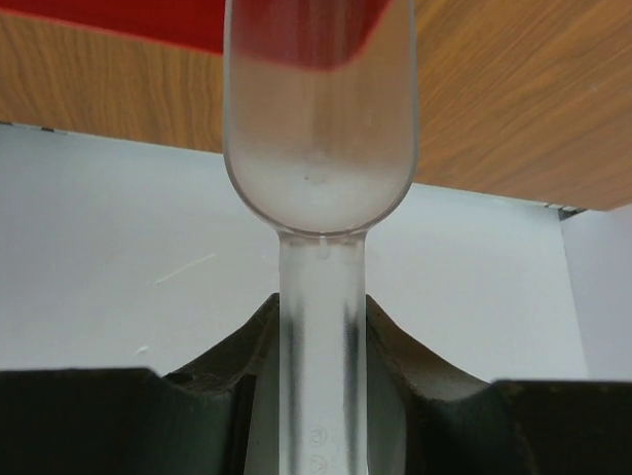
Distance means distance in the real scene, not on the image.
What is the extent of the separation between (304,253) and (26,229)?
341mm

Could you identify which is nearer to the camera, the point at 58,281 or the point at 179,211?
the point at 58,281

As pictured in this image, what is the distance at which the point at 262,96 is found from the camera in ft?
0.356

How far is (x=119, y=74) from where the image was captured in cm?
26.1

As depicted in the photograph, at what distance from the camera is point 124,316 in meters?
0.361

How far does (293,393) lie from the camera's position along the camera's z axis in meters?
0.118

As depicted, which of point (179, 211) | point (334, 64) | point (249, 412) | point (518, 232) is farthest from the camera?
point (518, 232)

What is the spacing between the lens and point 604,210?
1.782 ft

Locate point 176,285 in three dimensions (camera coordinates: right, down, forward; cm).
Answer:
(-13.2, 4.5, 38.3)

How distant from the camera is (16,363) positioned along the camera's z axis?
1.065ft

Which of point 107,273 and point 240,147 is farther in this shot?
point 107,273

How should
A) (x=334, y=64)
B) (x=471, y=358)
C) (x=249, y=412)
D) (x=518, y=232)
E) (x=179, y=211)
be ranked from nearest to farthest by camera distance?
1. (x=249, y=412)
2. (x=334, y=64)
3. (x=179, y=211)
4. (x=471, y=358)
5. (x=518, y=232)

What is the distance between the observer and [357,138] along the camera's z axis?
11.0 centimetres

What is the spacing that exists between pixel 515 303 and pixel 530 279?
0.052 m

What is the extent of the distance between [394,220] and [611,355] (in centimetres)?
35.3

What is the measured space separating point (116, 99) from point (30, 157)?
0.465 ft

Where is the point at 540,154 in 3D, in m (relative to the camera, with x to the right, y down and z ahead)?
(0.214, -0.079, 0.379)

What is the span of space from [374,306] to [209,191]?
1.076ft

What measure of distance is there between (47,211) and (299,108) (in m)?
0.343

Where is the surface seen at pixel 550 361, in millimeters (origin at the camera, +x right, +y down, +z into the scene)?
(321, 170, 537)

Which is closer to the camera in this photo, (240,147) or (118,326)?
(240,147)

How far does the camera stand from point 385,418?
7.7 cm

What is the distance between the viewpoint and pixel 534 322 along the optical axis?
0.544 m
